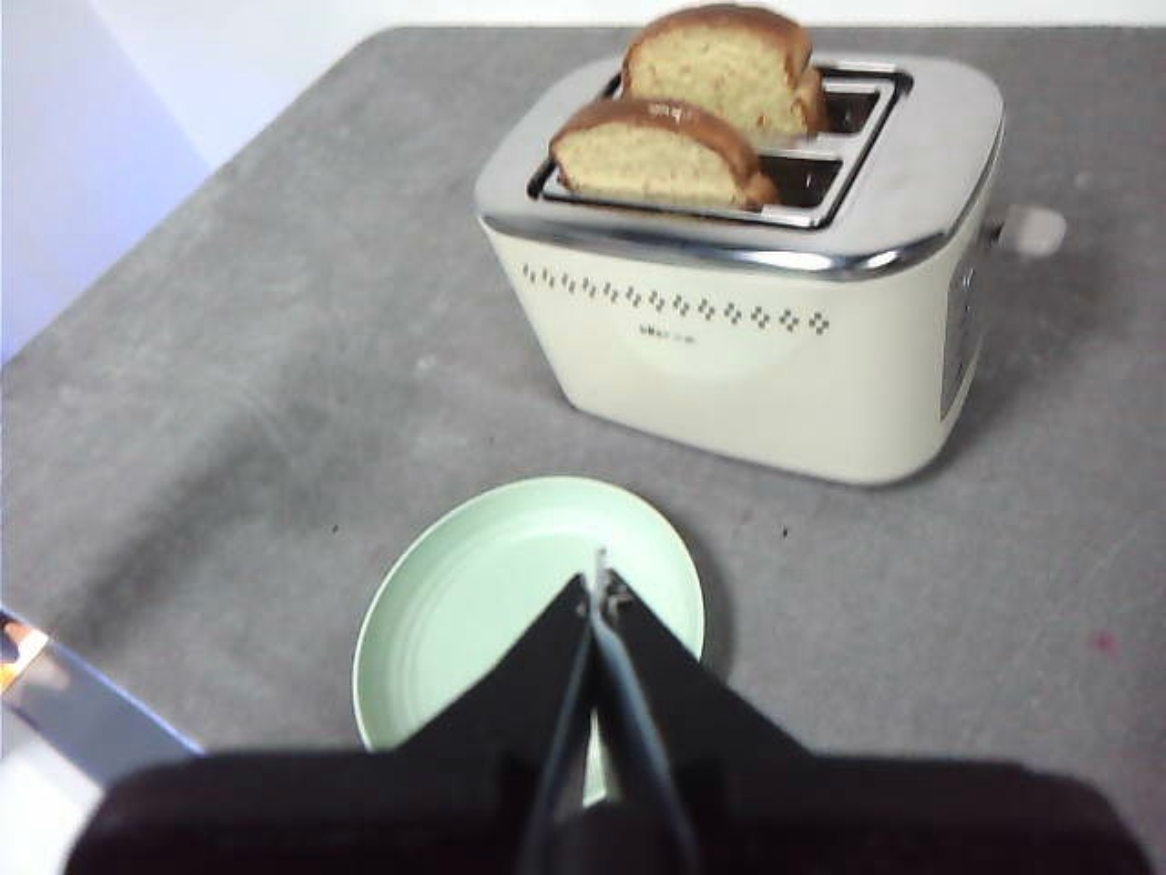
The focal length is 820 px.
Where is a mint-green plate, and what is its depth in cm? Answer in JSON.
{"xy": [520, 593], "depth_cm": 48.7}
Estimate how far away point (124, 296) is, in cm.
82.4
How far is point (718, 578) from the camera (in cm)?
46.1
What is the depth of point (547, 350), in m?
0.508
